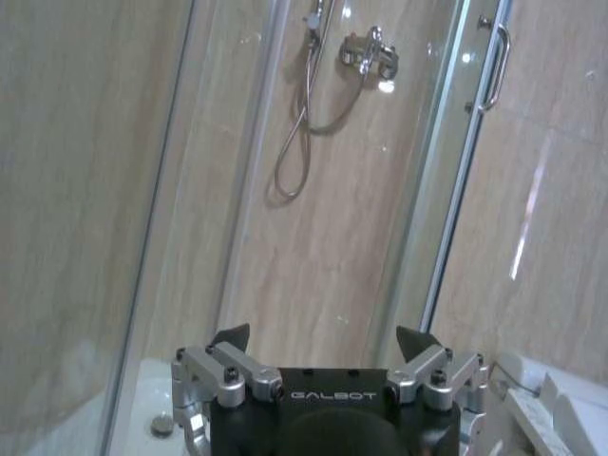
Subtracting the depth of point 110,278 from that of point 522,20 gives 21.0 cm.
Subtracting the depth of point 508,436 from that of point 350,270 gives 24.1 cm.
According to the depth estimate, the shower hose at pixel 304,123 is 105.5 cm from the camera.
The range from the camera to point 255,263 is 105.0 cm.
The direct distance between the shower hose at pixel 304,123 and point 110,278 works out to 67.6 cm.
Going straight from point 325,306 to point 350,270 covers 12.4 cm.
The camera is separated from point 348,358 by 104.1 cm.
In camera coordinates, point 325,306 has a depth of 104.6 cm.
